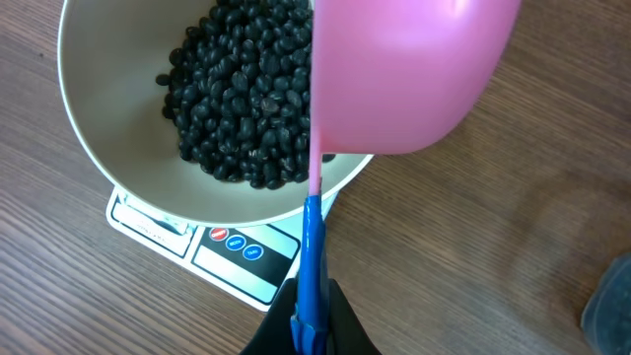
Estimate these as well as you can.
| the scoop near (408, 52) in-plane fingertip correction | right: 23 mm; up: 66 mm |
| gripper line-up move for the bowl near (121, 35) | left: 108 mm; up: 70 mm |
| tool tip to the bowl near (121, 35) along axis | 123 mm |
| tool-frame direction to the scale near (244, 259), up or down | down |
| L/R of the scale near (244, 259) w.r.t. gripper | left |
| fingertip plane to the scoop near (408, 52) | 11 mm |
